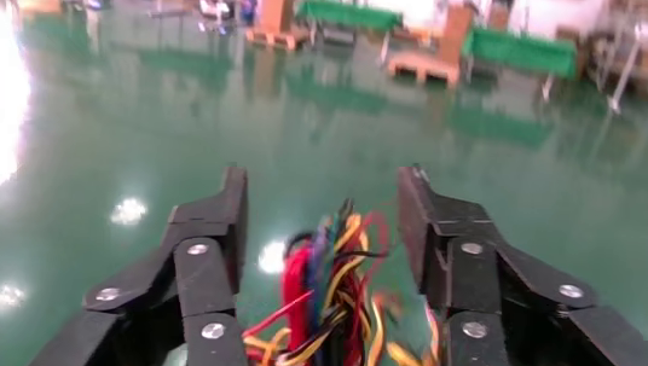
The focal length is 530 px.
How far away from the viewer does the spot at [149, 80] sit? 4.26 m
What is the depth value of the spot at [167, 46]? 5.48 m
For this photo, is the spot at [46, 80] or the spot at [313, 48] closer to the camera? the spot at [46, 80]
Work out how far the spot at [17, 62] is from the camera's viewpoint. 4.02 m
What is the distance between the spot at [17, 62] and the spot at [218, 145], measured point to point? 2.06 m
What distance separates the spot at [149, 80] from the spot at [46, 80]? 0.80 m
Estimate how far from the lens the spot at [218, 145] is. 3.29 m
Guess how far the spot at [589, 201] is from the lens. 3.77 m
